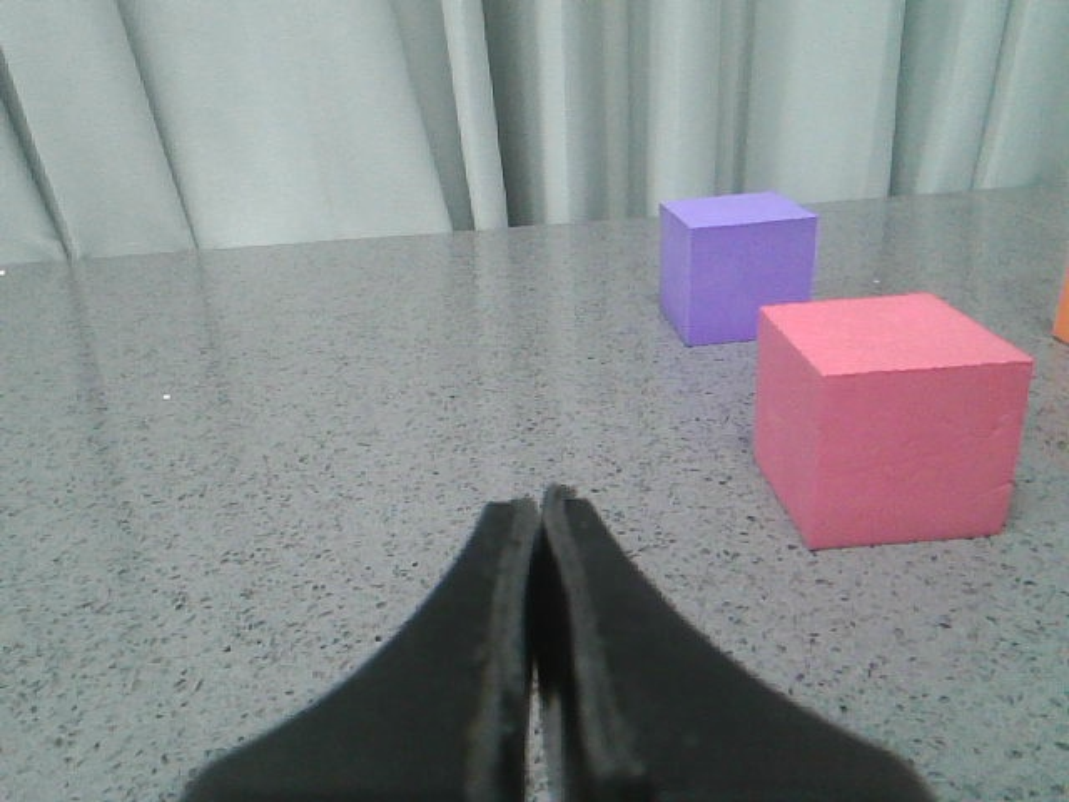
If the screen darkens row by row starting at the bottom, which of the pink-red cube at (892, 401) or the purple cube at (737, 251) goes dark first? the pink-red cube
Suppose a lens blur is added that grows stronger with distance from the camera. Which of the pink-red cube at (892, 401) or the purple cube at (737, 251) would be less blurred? the pink-red cube
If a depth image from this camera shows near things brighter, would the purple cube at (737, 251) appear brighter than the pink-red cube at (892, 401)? no
